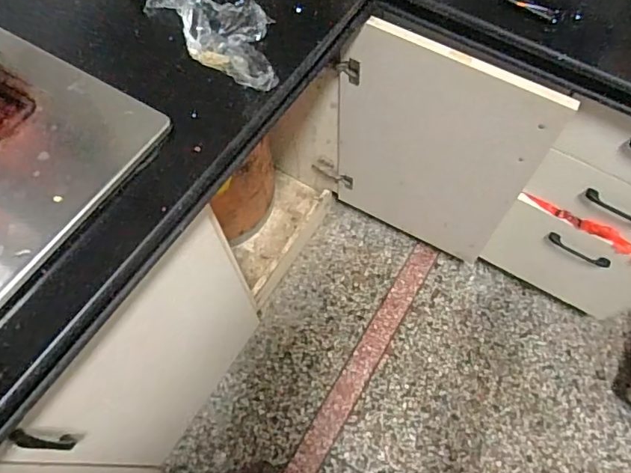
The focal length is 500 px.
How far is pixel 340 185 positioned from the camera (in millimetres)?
1259

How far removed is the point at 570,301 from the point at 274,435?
0.79m

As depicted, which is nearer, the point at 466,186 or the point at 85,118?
the point at 85,118

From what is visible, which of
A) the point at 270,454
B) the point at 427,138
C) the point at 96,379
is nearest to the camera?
the point at 96,379

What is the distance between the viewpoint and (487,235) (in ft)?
3.59

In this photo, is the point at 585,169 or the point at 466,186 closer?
the point at 585,169

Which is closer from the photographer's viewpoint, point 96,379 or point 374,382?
point 96,379

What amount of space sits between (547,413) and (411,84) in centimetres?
87.2

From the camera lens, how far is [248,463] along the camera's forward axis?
119.3 cm

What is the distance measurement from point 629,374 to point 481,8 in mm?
1018

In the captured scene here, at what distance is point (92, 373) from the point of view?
66.1 centimetres

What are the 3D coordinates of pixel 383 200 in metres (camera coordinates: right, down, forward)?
(0.169, -0.090, 1.208)

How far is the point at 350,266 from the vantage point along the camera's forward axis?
137.2cm

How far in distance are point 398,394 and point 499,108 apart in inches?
29.53

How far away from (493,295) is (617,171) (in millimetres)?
609

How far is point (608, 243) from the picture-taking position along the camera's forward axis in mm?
916

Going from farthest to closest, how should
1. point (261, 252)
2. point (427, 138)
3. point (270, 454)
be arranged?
point (261, 252)
point (270, 454)
point (427, 138)

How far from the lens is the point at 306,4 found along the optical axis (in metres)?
0.67

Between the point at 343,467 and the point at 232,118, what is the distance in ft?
2.88

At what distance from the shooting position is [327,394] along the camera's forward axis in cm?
124.2

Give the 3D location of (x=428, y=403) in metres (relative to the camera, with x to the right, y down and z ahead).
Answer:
(0.278, 0.396, 1.225)

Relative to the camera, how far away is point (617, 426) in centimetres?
117.7

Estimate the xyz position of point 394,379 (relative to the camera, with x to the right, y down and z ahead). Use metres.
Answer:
(0.198, 0.343, 1.247)
